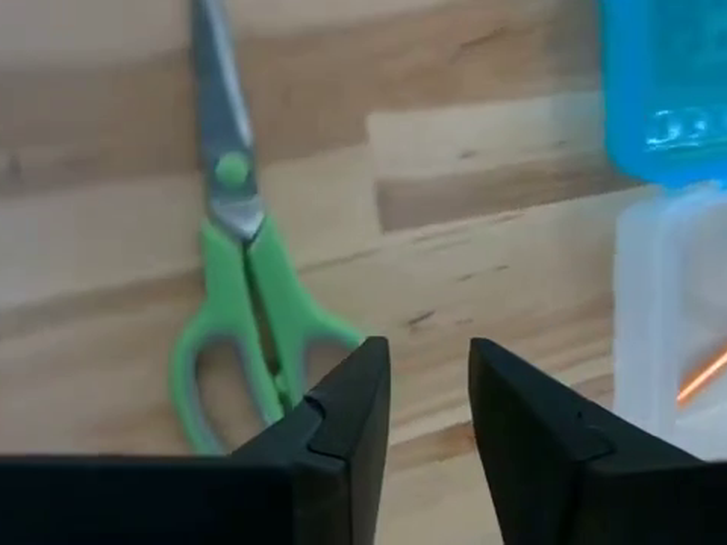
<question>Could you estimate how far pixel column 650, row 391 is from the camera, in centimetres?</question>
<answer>Approximately 22.6 centimetres</answer>
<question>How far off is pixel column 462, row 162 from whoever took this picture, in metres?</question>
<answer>Approximately 0.191 metres</answer>
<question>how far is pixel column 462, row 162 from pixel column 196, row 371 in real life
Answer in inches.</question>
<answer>Approximately 4.9 inches</answer>
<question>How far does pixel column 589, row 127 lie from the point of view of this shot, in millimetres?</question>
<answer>Approximately 206 millimetres</answer>
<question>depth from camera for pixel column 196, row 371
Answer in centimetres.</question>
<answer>Approximately 17.3 centimetres</answer>
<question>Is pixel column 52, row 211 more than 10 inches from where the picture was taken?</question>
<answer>Nope</answer>
